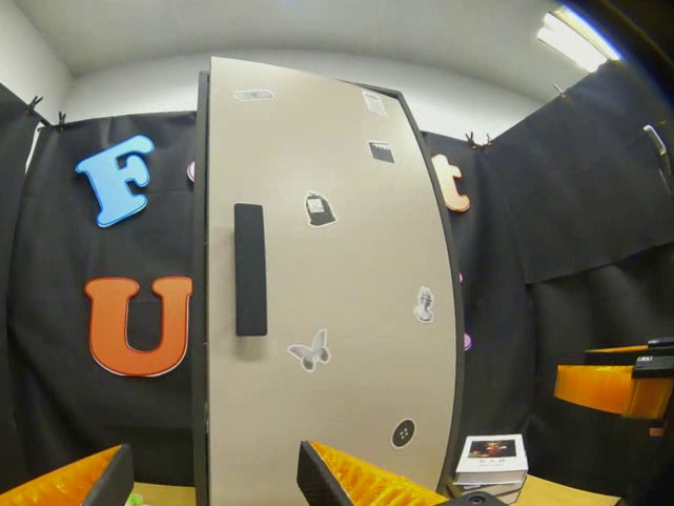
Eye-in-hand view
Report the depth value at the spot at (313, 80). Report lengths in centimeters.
52.3 centimeters
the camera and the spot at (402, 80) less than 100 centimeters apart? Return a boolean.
False
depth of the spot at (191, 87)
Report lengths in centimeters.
150.1 centimeters
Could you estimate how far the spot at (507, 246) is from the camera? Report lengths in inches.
47.8 inches
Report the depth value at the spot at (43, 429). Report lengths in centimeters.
51.9 centimeters
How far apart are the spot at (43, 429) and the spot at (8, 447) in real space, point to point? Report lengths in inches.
5.1 inches
